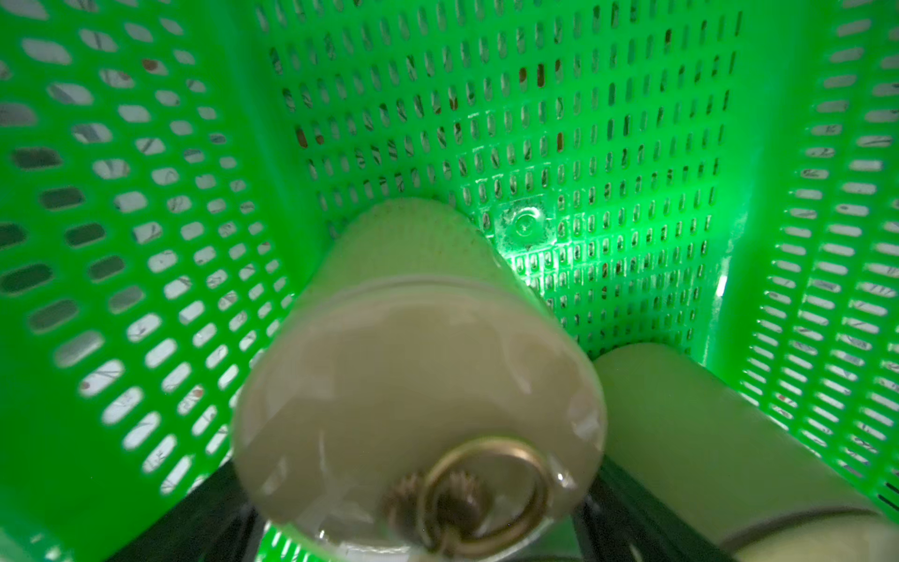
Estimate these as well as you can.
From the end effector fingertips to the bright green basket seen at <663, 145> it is 0.140 m.
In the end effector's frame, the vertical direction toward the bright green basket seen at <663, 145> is up.
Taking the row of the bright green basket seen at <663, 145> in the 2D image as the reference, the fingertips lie below it.
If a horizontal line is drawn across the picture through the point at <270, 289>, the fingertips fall below it.
